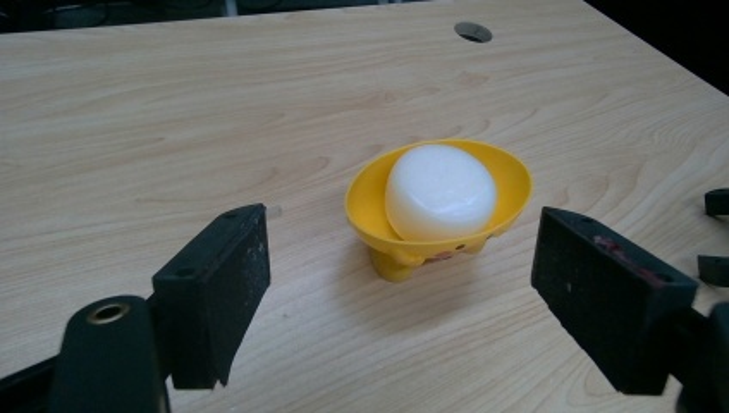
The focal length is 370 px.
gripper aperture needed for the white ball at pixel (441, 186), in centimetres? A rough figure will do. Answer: 6 centimetres
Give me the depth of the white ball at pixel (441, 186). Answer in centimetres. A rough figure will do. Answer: 21 centimetres
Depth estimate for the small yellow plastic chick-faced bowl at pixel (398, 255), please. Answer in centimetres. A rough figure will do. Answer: 21 centimetres
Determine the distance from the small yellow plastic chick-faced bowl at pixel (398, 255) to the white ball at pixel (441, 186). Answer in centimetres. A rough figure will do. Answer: 5 centimetres
